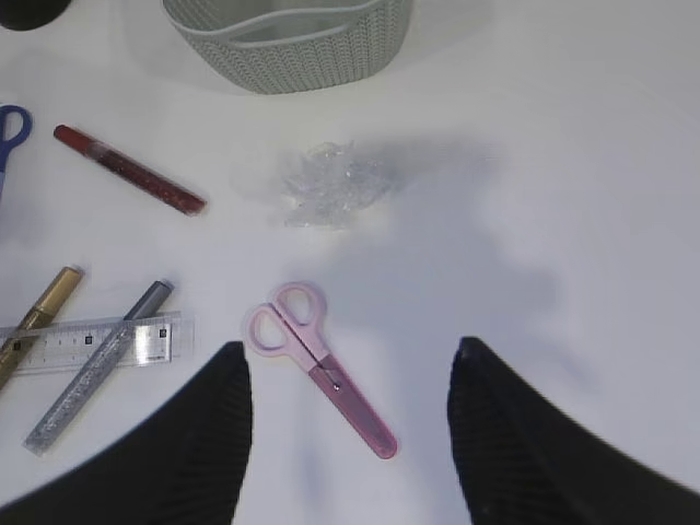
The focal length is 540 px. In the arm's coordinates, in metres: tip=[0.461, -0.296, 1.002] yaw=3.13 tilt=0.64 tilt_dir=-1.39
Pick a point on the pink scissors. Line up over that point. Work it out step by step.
Pink scissors: pixel (317, 368)
Spot straight below the gripper: (389, 350)
Offset right in the image ~ -0.044 m
Offset up in the image ~ -0.011 m
Image right, in the arm's axes = (cos(yaw), sin(yaw)) = (cos(3.13), sin(3.13)) = (-1.000, 0.012)
Image up, in the arm's axes = (-sin(yaw), cos(yaw)) = (-0.012, -1.000)
Move = offset right * image right + offset up * image up = -0.044 * (-1.000, 0.012) + (-0.011) * (-0.012, -1.000) = (0.044, 0.010) m
Target = tip + move = (0.461, -0.296) + (0.044, 0.010) = (0.505, -0.286) m
Length of the move = sqrt(0.044**2 + 0.010**2) = 0.045 m
Lined up before moving (within 0.02 m)? 0.045 >= 0.02, so no
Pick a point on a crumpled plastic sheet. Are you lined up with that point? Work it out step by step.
Crumpled plastic sheet: pixel (329, 186)
Spot straight below the gripper: (389, 350)
Offset right in the image ~ -0.039 m
Offset up in the image ~ 0.111 m
Image right, in the arm's axes = (cos(yaw), sin(yaw)) = (cos(3.13), sin(3.13)) = (-1.000, 0.012)
Image up, in the arm's axes = (-sin(yaw), cos(yaw)) = (-0.012, -1.000)
Move = offset right * image right + offset up * image up = -0.039 * (-1.000, 0.012) + 0.111 * (-0.012, -1.000) = (0.038, -0.111) m
Target = tip + move = (0.461, -0.296) + (0.038, -0.111) = (0.499, -0.407) m
Length of the move = sqrt(0.038**2 + (-0.111)**2) = 0.117 m
Lined up (within 0.02 m)? 0.117 >= 0.02, so no
